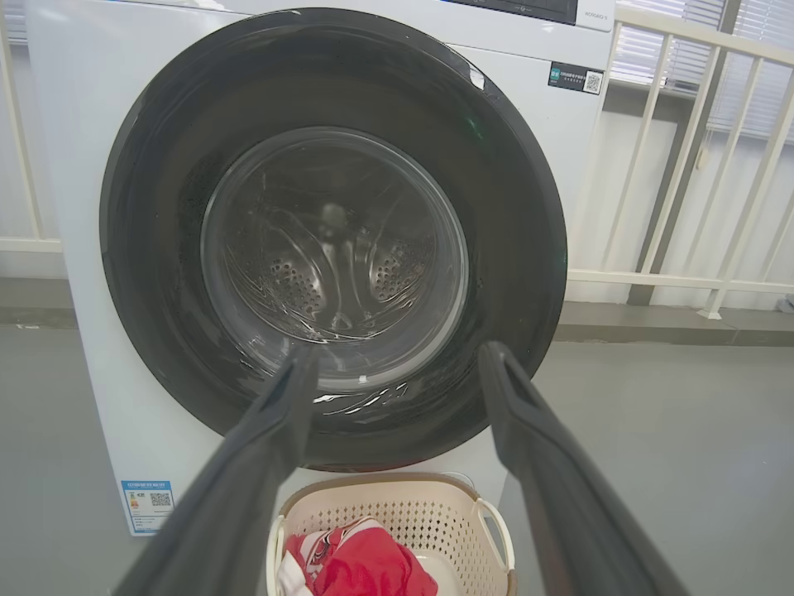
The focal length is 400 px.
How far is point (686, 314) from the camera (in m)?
1.801
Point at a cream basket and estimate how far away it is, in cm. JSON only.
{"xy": [425, 506], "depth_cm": 65.4}
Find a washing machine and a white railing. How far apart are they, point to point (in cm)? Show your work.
Washing machine: pixel (318, 154), depth ≈ 45.9 cm
White railing: pixel (672, 27), depth ≈ 130.7 cm
Gap across the image ≈ 129.4 cm
Depth gap = 130.7 - 45.9 = 84.8 cm
Total distance = √(gap across the image² + depth gap²) = √(129.4² + 84.8²) = 154.7 cm
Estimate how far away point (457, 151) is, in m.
0.421
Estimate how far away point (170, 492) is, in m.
0.595
